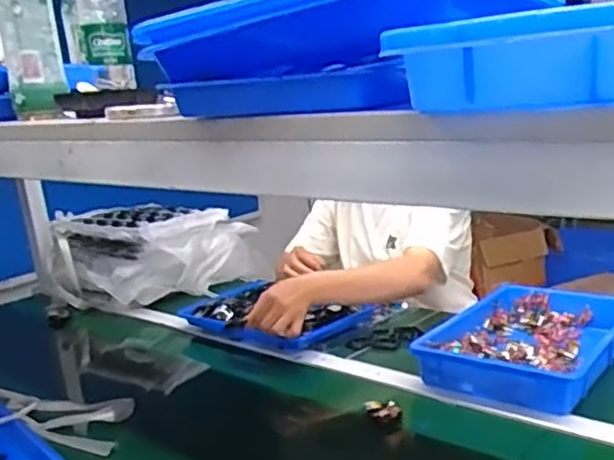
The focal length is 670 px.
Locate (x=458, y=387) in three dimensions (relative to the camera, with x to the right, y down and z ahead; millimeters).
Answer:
(211, 220, 903)

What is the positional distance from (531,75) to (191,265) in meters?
1.14

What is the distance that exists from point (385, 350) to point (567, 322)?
305 millimetres

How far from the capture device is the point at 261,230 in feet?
5.00

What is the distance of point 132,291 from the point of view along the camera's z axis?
1.34m

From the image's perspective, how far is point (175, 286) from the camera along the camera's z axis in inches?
54.22

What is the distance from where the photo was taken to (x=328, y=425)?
1463mm

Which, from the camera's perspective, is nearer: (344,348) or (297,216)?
(344,348)

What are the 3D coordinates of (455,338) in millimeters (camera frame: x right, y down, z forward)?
(224, 164, 984)

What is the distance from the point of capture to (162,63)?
48.7cm

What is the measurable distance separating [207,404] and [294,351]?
50.3 centimetres

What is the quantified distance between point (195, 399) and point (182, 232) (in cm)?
37.2

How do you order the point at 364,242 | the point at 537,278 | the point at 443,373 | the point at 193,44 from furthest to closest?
the point at 537,278 → the point at 364,242 → the point at 443,373 → the point at 193,44

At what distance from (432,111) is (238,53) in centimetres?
21.5

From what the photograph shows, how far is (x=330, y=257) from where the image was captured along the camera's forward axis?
1.48 metres

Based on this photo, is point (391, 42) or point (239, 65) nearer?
point (391, 42)

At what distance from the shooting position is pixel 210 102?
49.8 cm

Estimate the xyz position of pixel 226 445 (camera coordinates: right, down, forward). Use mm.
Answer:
(-196, 529, 1598)

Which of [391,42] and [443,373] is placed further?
[443,373]

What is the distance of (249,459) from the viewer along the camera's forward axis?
165.9 cm

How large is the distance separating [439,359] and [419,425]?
0.42m

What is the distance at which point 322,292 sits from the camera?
1.06m

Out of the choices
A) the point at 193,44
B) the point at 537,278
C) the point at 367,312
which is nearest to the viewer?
the point at 193,44
